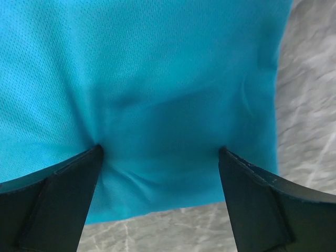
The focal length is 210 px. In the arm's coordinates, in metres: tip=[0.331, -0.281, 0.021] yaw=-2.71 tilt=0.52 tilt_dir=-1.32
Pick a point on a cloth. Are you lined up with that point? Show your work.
Cloth: pixel (157, 79)
Spot straight below the gripper: (158, 151)
Offset right in the picture ≈ -0.001 m
Offset up in the picture ≈ 0.052 m
Picture right, in the arm's axes = (cos(yaw), sin(yaw)) = (cos(-2.71), sin(-2.71)) = (-0.908, -0.418)
Picture up, in the arm's axes = (-sin(yaw), cos(yaw)) = (0.418, -0.908)
Move = offset right * picture right + offset up * picture up = -0.001 * (-0.908, -0.418) + 0.052 * (0.418, -0.908) = (0.023, -0.047) m
Target = tip + move = (0.331, -0.281) + (0.023, -0.047) = (0.354, -0.328) m
Length of the move = sqrt(0.023^2 + (-0.047)^2) = 0.052 m
Lined up (within 0.02 m)? 0.052 >= 0.02, so no
